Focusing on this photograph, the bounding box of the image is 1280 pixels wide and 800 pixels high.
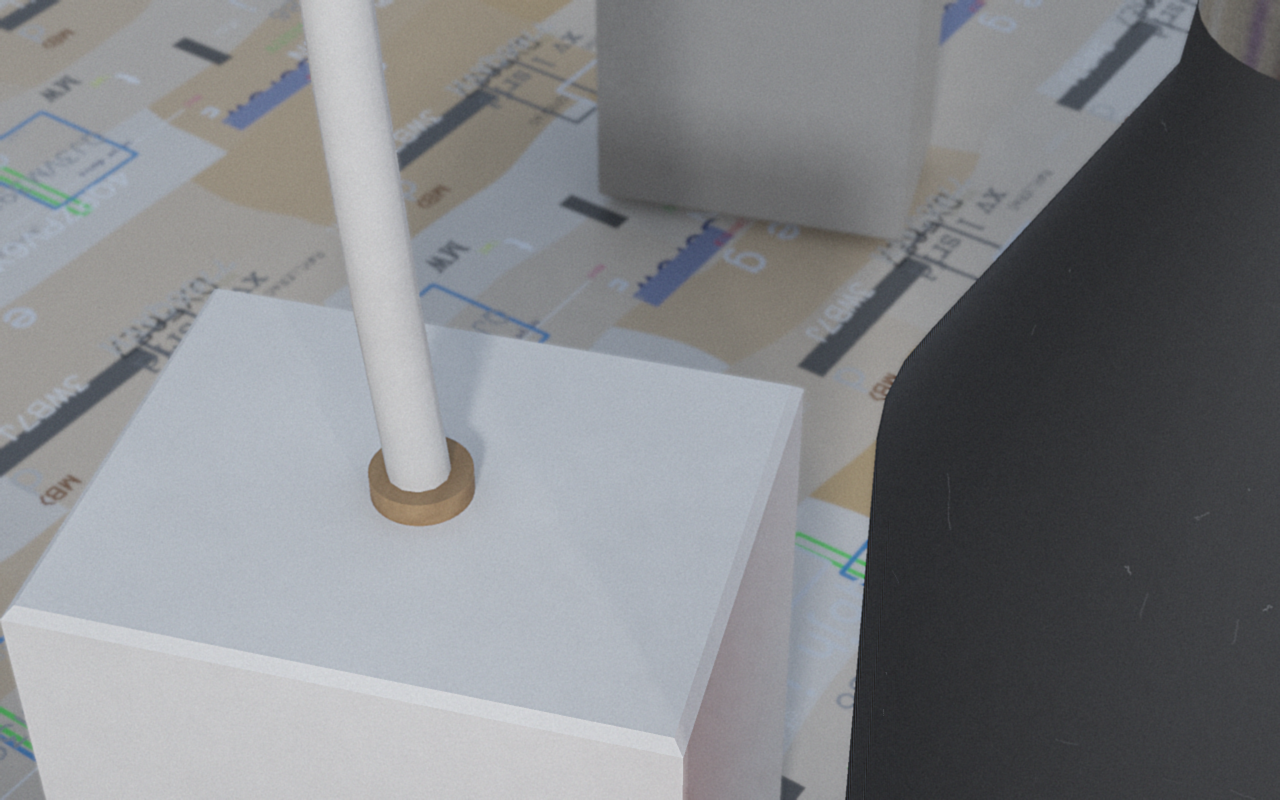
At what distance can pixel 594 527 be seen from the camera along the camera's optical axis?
0.410 m

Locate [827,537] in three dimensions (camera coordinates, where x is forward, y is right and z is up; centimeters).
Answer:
(61.0, 4.8, -3.5)

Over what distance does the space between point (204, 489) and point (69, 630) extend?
37 mm

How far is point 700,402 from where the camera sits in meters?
0.435

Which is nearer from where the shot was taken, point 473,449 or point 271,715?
point 271,715

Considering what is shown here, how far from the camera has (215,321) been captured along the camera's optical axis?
45.3 cm

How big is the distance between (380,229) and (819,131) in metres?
0.327

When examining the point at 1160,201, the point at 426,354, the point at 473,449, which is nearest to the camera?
the point at 1160,201

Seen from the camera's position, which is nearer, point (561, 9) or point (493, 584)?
point (493, 584)

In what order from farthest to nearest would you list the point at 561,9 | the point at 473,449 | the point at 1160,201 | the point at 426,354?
the point at 561,9, the point at 473,449, the point at 426,354, the point at 1160,201

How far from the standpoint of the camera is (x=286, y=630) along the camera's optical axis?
39.2 centimetres

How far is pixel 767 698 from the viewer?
467 millimetres

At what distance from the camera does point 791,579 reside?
1.549 feet

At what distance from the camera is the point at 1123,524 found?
0.819ft

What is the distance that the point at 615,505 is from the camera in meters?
0.414

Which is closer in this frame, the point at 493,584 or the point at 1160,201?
the point at 1160,201

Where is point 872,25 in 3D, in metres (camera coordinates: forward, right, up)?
(0.654, 0.064, 0.104)

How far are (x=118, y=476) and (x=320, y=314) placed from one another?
0.182ft

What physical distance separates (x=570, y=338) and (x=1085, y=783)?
0.419m

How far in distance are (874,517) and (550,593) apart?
122 mm

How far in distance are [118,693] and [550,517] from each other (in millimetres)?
79

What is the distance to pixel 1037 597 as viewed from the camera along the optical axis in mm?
256

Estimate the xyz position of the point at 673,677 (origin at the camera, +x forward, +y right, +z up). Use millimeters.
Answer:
(384, 5, -45)
